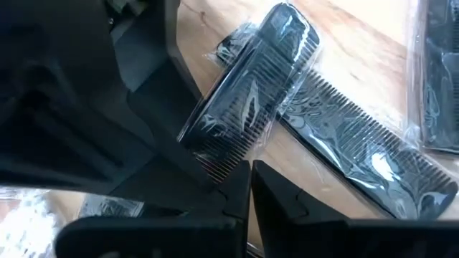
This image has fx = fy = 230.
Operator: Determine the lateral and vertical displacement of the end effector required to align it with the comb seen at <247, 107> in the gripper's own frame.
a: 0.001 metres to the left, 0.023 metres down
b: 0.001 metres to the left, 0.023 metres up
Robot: b: 0.001 metres to the left, 0.023 metres up
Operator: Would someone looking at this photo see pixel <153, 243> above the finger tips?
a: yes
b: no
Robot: b: no
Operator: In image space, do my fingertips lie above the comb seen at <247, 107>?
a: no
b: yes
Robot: a: no
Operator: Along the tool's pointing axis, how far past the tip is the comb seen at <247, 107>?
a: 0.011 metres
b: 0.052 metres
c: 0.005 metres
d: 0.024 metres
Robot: d: 0.024 metres
